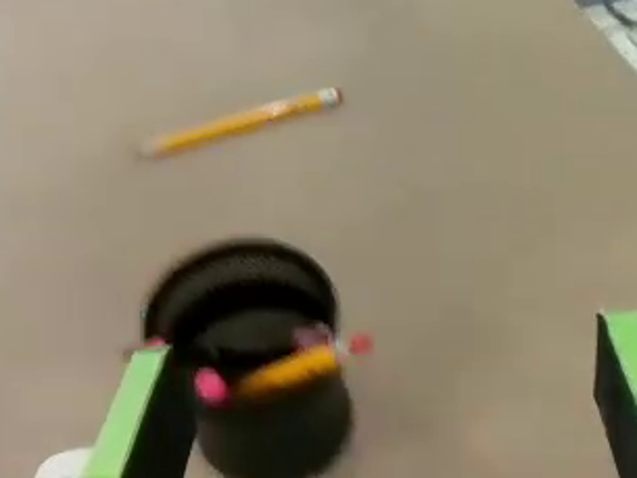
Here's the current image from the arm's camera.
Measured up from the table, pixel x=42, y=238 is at 0.000 m.
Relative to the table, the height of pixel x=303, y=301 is 0.078 m.
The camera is 0.364 m above the table.
